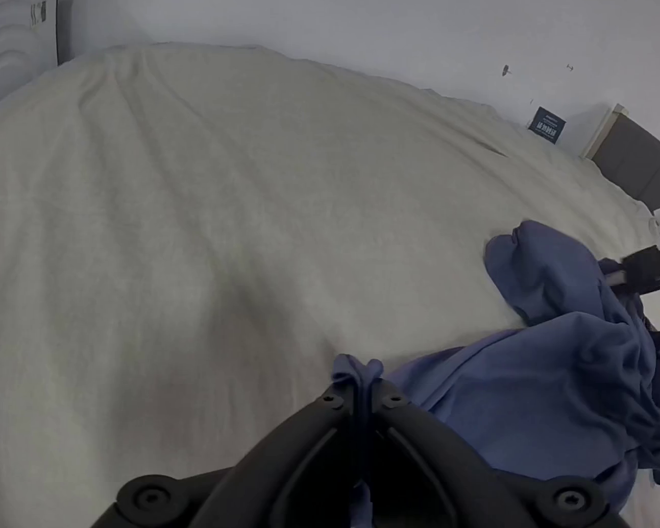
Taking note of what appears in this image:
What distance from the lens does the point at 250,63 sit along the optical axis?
53.5 centimetres

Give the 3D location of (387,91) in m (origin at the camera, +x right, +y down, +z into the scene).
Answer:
(0.125, -0.395, 0.580)

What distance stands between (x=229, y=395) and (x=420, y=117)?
0.544 metres

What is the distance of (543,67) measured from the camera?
70.1 centimetres

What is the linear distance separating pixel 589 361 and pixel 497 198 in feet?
0.809

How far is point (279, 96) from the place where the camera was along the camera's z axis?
1.326 ft

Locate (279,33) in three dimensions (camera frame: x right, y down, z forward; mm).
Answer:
(-171, -693, 694)

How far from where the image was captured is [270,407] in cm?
13.6

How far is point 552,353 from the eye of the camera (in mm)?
162

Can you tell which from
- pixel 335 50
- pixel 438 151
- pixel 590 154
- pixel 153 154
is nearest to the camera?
pixel 153 154

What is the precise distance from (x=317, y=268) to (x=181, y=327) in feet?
0.315

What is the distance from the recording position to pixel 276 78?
1.560ft

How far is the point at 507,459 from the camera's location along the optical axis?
0.427 feet

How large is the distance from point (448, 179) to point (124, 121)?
0.410m

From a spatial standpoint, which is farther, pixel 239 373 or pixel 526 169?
pixel 526 169

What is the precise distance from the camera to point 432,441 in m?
0.064

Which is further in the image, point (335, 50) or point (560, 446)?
point (335, 50)

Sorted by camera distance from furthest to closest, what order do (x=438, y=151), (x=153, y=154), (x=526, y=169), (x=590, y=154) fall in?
(x=590, y=154)
(x=526, y=169)
(x=438, y=151)
(x=153, y=154)

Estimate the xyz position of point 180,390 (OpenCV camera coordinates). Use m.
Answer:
(-0.079, 0.066, 0.131)

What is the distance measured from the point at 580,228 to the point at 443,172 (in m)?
0.274

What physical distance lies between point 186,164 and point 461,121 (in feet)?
1.903

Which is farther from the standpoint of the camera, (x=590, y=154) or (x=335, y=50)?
(x=590, y=154)

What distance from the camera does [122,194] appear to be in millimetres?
201
